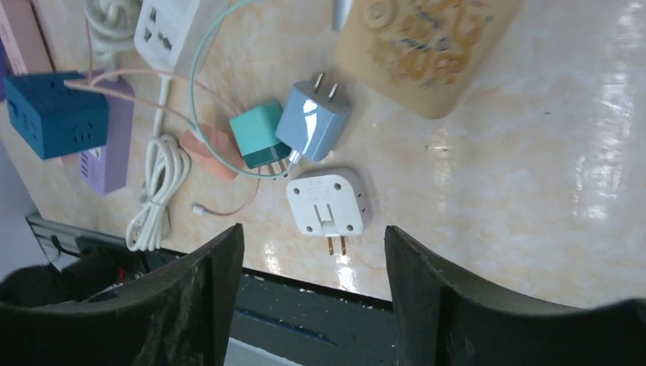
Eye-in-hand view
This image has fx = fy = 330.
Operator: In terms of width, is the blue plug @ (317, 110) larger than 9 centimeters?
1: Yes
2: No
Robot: 2
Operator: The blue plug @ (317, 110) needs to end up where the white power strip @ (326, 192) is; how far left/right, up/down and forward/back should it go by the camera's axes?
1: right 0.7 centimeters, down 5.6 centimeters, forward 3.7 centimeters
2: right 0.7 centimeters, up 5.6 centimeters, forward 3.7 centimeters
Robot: 1
